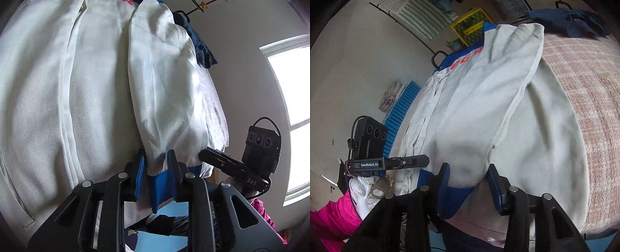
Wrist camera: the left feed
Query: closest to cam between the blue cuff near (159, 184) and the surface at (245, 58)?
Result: the blue cuff near (159, 184)
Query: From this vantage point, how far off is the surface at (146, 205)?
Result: 12.3 centimetres
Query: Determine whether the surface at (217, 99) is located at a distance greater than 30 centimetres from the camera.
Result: yes
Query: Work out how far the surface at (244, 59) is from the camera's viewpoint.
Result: 79.4 centimetres
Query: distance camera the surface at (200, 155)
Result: 16.9 centimetres
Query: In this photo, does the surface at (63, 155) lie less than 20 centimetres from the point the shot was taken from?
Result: yes
